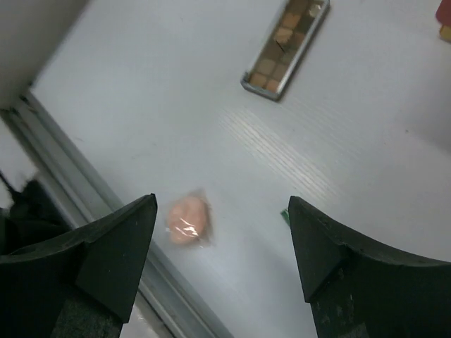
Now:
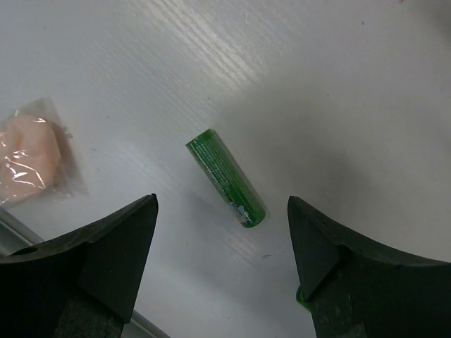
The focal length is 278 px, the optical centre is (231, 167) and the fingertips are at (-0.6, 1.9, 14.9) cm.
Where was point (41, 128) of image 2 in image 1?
[198, 203]
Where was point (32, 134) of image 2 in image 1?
[194, 205]
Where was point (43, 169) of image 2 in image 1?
[198, 226]
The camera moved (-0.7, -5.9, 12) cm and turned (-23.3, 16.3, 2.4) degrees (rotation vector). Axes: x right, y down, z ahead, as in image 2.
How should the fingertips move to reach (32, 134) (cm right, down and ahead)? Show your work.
Match in image 1: (194, 205)
Lens distortion: small
Without the rotation = (194, 205) rotated by (23.3, -16.3, -2.4) degrees = (104, 91)
Disparity in x = 104 - 32 = 72 px
Pixels from centre = 104 - 231 = -127 px
Depth = (focal length · move right - pixels from centre · move ahead) / disparity = (278 · (-0.7) - (-127) · 12) / 72 = (-194.6 - (-1524)) / 72 = 1329.4 / 72 = 18.5 cm
Right of the camera ≈ -13.4 cm
Down from the camera ≈ -2.2 cm
Offset = (right, down, depth) - fingertips = (-13.4, -2.2, 18.5) - (-0.6, 1.9, 14.9) = (-12.8, -4.1, 3.6) cm
If I closed now, would that point be between the fingertips? no
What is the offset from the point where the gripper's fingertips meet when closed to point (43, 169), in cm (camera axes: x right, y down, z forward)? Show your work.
Match in image 1: (198, 226)
Lens distortion: small
Without the rotation = (198, 226) rotated by (23.3, -16.3, -2.4) degrees = (112, 114)
Disparity in x = 112 - 43 = 69 px
Pixels from centre = 112 - 231 = -119 px
Depth = (focal length · move right - pixels from centre · move ahead) / disparity = (278 · (-0.7) - (-119) · 12) / 69 = (-194.6 - (-1428)) / 69 = 1233.4 / 69 = 17.9 cm
Right of the camera ≈ -12.3 cm
Down from the camera ≈ 0.2 cm
Offset = (right, down, depth) - fingertips = (-12.3, 0.2, 17.9) - (-0.6, 1.9, 14.9) = (-11.7, -1.7, 3.0) cm
If I closed now, would that point be between the fingertips? no
